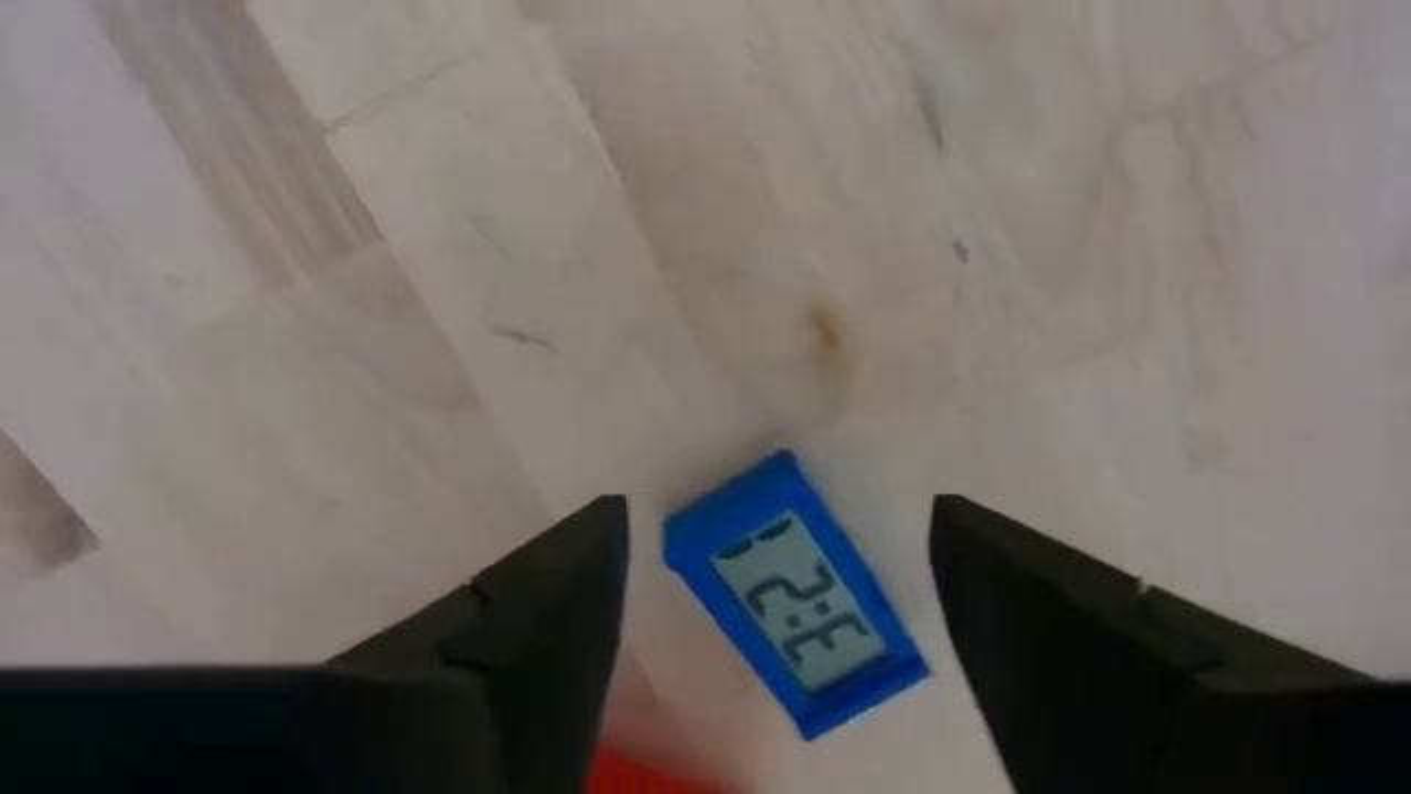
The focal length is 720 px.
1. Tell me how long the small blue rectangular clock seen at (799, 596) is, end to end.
6.3 cm
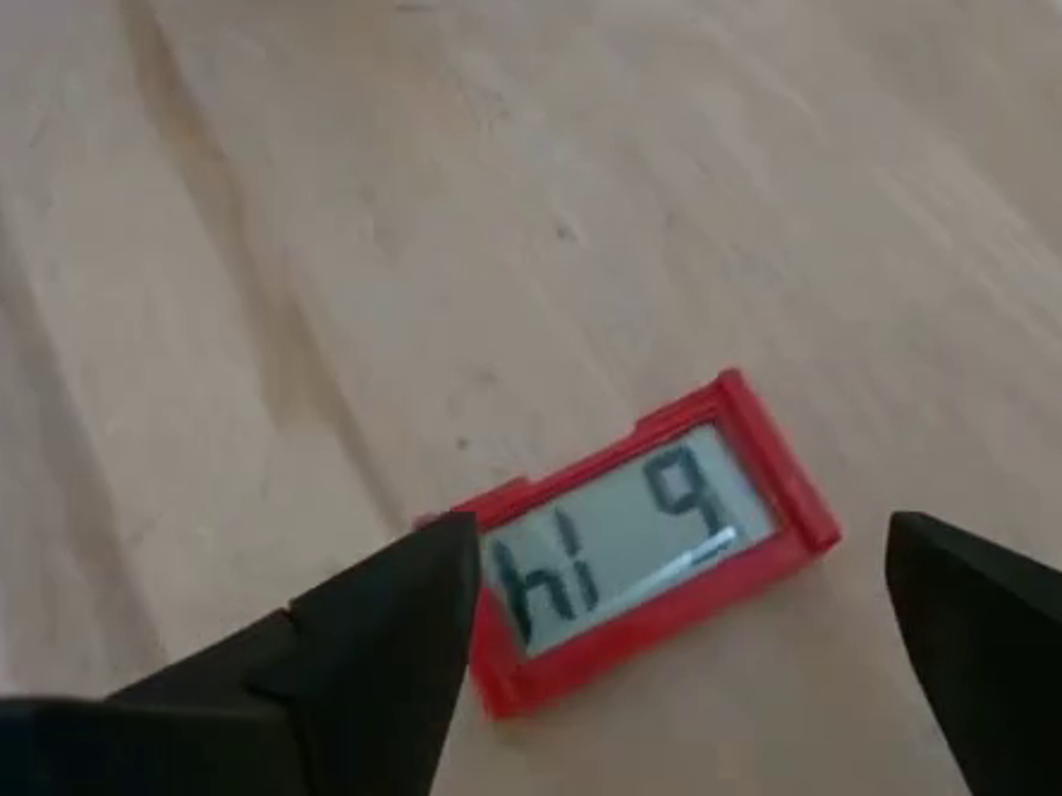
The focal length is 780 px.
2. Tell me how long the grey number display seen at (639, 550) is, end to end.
4.5 cm
